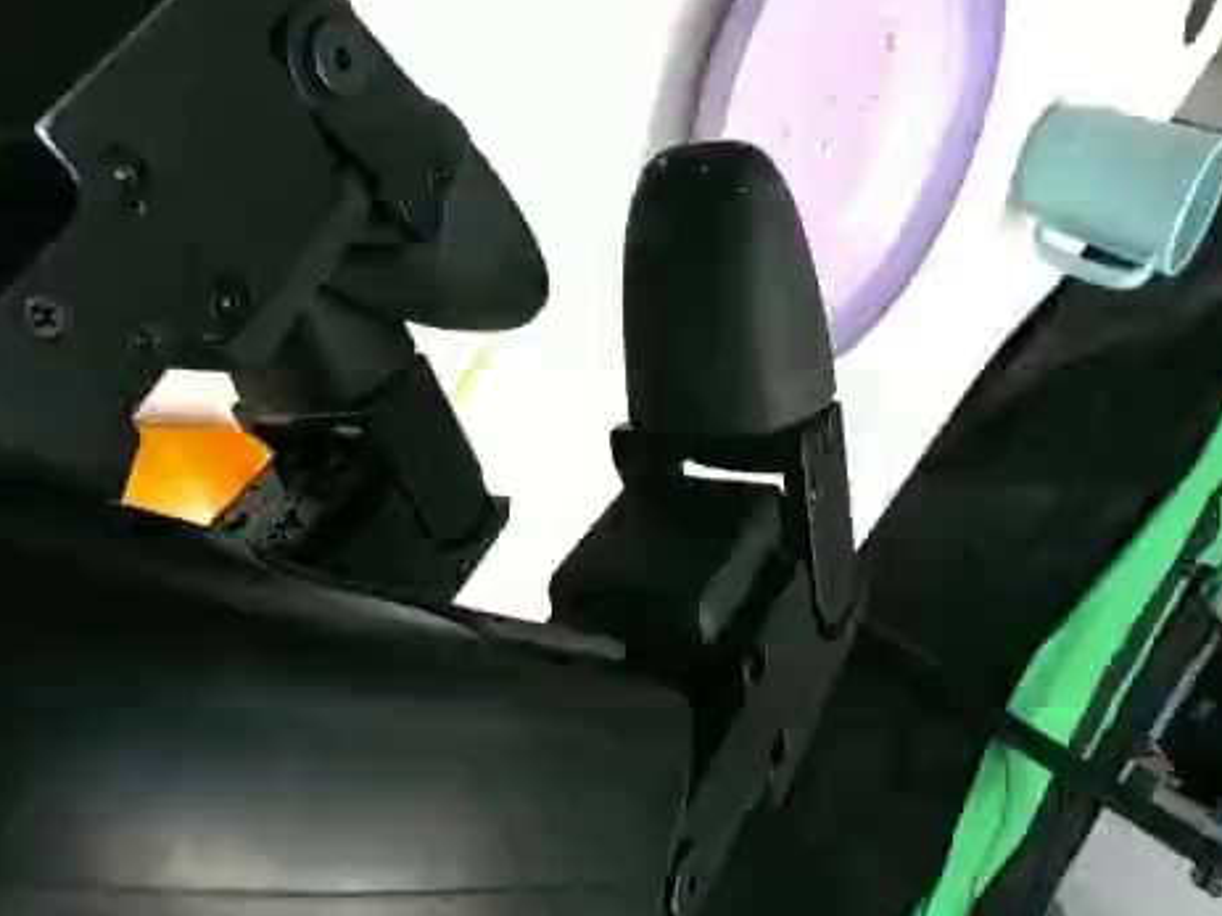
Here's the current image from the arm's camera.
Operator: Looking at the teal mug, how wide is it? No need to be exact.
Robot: 12 centimeters.
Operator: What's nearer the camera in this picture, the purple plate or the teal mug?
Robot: The purple plate.
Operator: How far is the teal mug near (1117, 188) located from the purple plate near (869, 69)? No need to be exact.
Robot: 21 centimeters.
